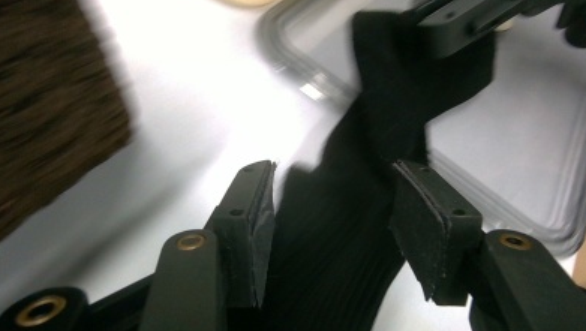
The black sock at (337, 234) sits one hundred seven millimetres from the camera.
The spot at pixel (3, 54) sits seventy-five millimetres from the camera.
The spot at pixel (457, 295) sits sixty-six millimetres from the camera.
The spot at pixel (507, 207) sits one hundred fifty-six millimetres from the camera.
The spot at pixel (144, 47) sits one hundred fifty-eight millimetres from the camera.
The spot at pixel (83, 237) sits one hundred seventeen millimetres from the camera.
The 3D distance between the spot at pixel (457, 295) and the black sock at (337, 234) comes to forty-five millimetres.
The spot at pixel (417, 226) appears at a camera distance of seventy-six millimetres.
